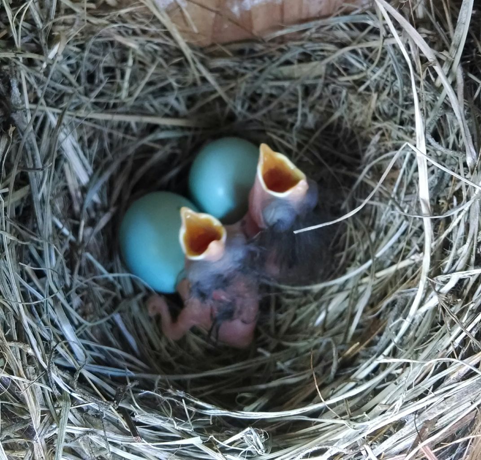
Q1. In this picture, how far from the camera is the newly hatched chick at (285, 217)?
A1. About 142 mm.

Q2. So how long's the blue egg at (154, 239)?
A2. About 20 mm.

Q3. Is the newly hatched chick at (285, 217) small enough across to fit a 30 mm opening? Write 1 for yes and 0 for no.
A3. 1

